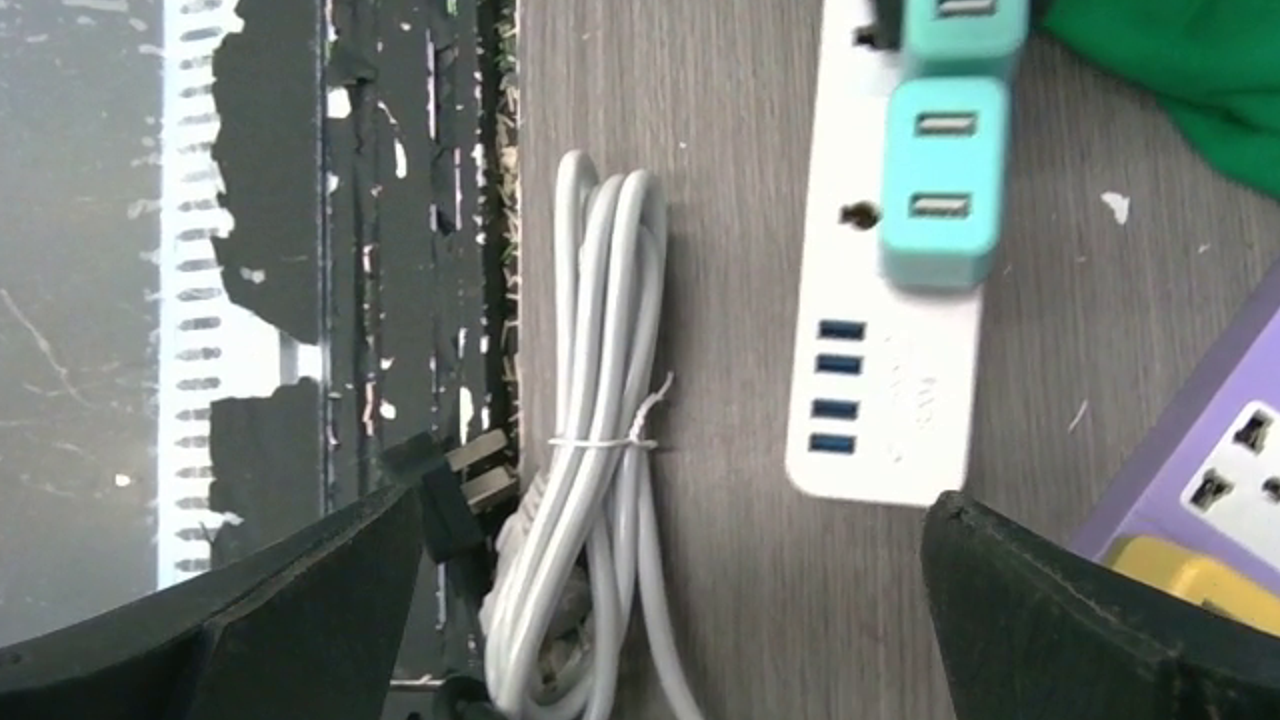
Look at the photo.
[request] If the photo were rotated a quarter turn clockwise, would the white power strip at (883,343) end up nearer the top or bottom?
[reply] bottom
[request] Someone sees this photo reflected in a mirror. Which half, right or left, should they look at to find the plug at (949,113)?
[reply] left
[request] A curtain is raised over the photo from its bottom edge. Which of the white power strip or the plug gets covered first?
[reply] the white power strip
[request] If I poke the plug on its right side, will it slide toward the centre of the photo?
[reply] yes
